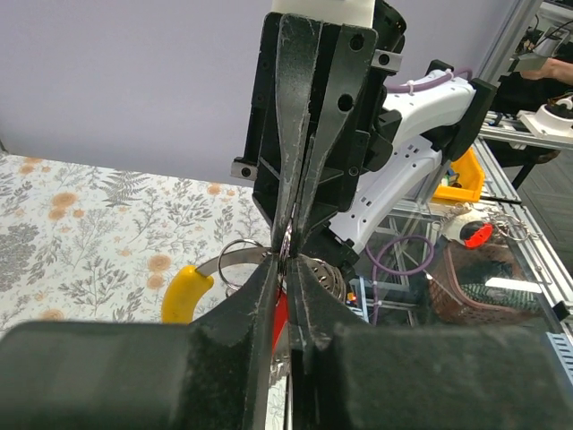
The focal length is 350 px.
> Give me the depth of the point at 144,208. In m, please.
0.715 metres from the camera.
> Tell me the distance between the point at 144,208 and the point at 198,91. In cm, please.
They're about 26.3 centimetres apart.
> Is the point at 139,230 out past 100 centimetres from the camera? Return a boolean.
False
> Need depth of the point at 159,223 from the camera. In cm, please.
Estimated at 69.2 centimetres.
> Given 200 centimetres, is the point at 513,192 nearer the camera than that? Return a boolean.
True
